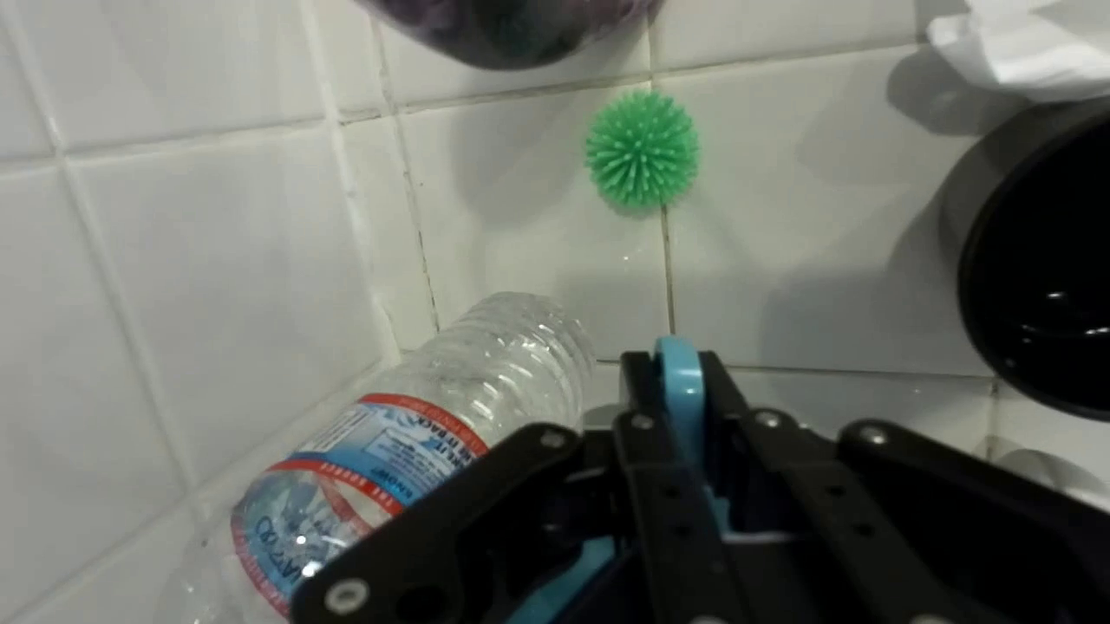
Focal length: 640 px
Query: Is the green spiked ball at (641, 149)'s width bigger than 4in? (Y/N)
Result: N
Query: Farther one, the green spiked ball at (641, 149) or the light-blue handle at (684, 402)?
Result: The green spiked ball
